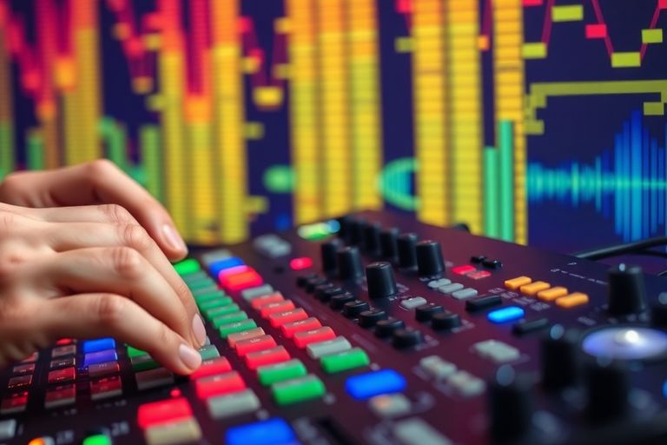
Depth estimate for the red button near (162, 412), please. Answer in m. -> Approximately 0.480 meters
From this vantage point, how far off is the blue button near (375, 383) in m? -> Approximately 0.466 meters
